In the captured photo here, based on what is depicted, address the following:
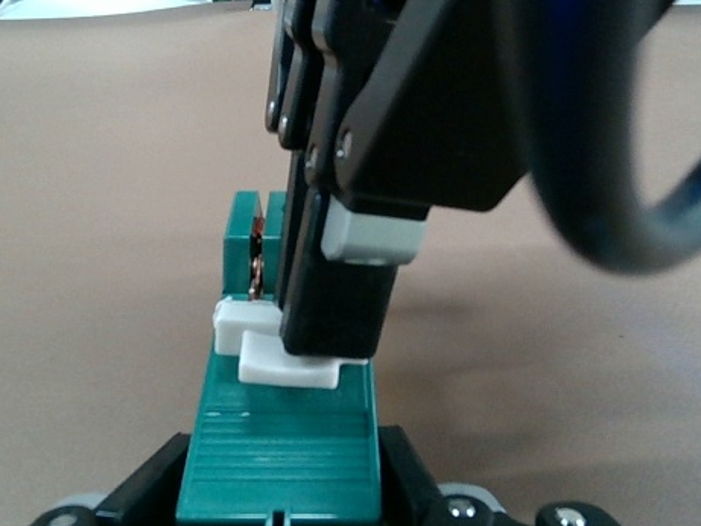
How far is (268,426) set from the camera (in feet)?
0.441

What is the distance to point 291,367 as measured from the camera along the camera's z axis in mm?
133

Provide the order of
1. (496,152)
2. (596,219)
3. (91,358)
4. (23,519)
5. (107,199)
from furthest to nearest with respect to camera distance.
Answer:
(107,199) → (91,358) → (23,519) → (496,152) → (596,219)

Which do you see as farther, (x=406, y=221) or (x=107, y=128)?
(x=107, y=128)

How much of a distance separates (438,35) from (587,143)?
2.6cm

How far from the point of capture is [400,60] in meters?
0.087

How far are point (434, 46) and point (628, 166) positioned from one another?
30 millimetres

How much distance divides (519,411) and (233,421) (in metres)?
0.088

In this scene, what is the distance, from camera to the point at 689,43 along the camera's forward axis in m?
0.453

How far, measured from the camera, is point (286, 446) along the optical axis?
13.1 centimetres

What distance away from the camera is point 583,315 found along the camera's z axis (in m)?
0.211

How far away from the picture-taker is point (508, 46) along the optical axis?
67 mm

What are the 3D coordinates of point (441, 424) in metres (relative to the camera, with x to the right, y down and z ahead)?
(0.026, 0.047, 0.174)

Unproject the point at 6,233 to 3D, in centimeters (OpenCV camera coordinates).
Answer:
(-15.1, -1.3, 25.1)

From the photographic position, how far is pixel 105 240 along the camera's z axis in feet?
0.810

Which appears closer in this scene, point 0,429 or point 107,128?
point 0,429

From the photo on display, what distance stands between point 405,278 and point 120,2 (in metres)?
0.516

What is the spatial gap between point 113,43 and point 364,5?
0.437 metres

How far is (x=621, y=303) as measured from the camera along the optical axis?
0.216 meters

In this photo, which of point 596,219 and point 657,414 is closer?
point 596,219

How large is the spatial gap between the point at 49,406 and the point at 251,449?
8.5 centimetres

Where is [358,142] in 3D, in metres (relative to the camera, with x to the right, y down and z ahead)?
(0.001, -0.020, 0.098)

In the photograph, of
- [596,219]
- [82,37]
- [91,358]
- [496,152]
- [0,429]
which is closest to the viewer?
[596,219]
